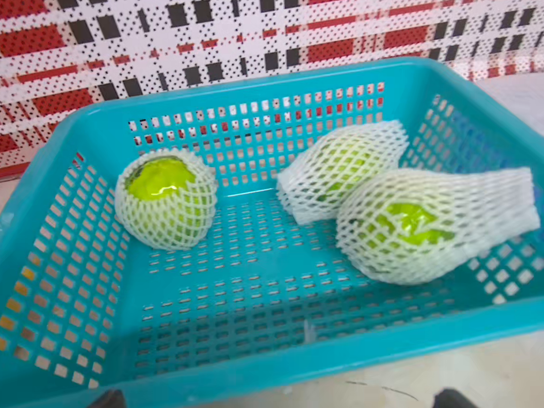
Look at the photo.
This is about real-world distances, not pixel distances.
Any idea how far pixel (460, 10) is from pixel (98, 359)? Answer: Approximately 0.584 metres.
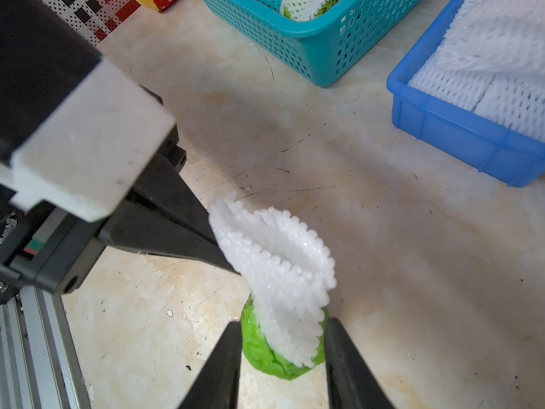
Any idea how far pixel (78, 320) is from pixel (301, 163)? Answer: Approximately 0.301 metres.
